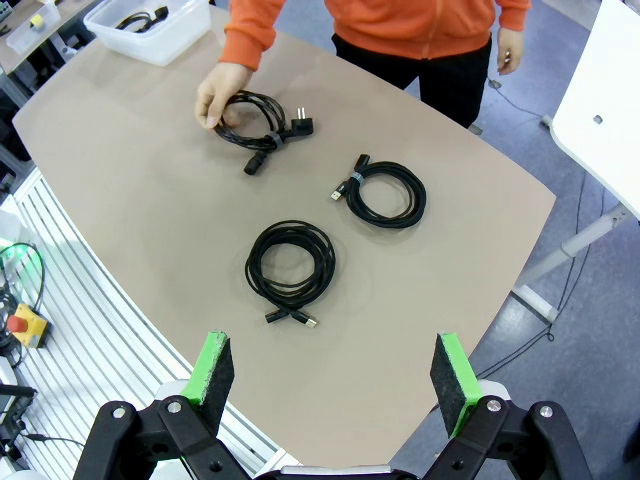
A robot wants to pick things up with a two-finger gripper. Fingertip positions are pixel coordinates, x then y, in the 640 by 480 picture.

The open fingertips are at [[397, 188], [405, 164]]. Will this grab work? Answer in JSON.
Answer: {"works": true}

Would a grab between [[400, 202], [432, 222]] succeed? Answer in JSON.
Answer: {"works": true}

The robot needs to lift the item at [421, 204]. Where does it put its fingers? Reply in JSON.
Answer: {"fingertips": [[372, 237], [383, 209]]}

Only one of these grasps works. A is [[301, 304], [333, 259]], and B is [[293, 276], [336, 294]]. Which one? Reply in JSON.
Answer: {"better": "B", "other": "too_narrow"}

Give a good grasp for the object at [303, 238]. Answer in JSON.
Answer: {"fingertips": [[298, 275], [336, 288]]}

